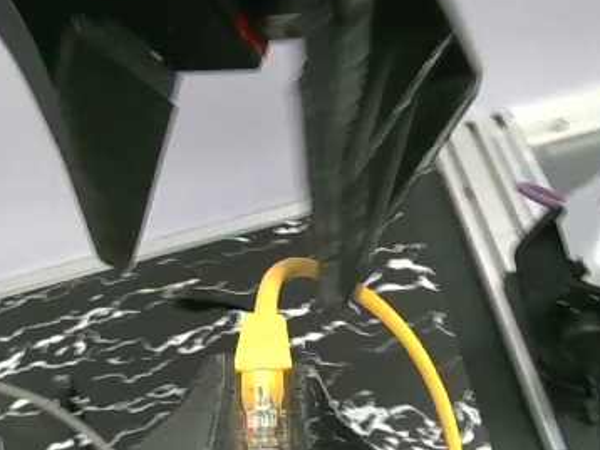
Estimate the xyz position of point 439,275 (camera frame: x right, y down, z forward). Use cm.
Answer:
(13.2, 4.8, 62.1)

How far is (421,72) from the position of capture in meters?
0.18

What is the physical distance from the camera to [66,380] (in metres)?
0.63

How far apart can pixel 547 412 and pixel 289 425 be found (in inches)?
17.29

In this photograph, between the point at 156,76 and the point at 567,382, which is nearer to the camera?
the point at 156,76

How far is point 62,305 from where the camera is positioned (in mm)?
701

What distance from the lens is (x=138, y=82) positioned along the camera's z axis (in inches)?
9.13

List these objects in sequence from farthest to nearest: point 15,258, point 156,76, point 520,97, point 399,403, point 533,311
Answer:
point 15,258 > point 520,97 > point 399,403 > point 533,311 > point 156,76

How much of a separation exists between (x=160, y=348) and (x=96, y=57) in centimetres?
45.8

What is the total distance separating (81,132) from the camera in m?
0.21

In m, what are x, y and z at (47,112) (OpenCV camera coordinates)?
(-0.080, -0.035, 0.208)

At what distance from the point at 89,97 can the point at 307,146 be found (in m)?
0.09

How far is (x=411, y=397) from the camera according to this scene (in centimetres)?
53.7

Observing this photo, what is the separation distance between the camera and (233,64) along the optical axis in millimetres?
236

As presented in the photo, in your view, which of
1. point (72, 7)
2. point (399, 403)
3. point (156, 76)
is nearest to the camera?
point (72, 7)

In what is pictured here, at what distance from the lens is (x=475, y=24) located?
0.65m

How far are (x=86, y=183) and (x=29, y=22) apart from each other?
5.0 centimetres

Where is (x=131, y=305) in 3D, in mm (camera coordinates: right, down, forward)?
(-177, 85, 677)

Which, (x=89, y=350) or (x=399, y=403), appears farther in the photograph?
(x=89, y=350)

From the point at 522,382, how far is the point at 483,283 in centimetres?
10.7

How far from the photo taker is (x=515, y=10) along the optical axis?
0.65 meters

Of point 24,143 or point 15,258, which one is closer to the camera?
point 24,143

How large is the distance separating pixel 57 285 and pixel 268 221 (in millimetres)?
249
